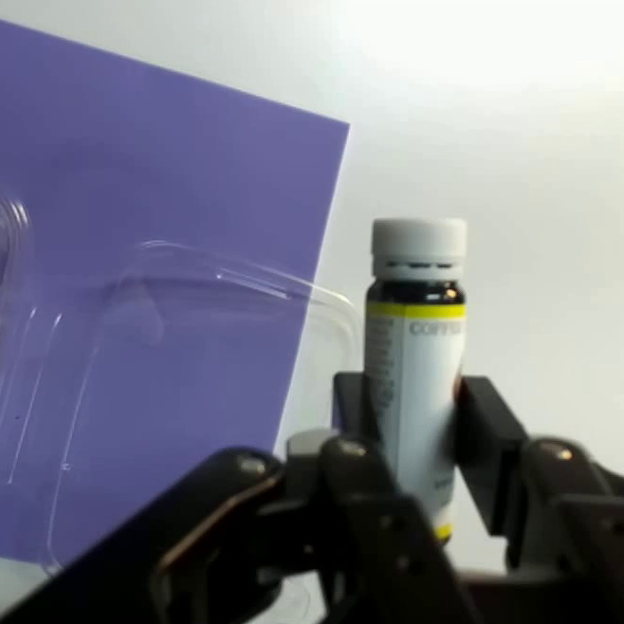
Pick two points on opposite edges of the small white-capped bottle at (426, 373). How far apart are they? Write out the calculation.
Physical size ≈ 2.2 cm
Endpoints: (363, 371), (460, 375)
Apparent size = √((460 - 363)² + (375 - 371)²) = 97 px
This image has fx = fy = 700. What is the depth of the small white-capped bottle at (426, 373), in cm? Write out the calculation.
Distance = focal length · physical size / apparent size = 700 · 2.2 / 97 = 15.9 cm
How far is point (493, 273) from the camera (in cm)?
37.8
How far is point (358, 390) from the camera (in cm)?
15.7
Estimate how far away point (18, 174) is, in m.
0.343
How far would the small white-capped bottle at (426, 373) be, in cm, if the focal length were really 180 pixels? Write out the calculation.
Distance = focal length · physical size / apparent size = 180 · 2.2 / 97 = 4.1 cm
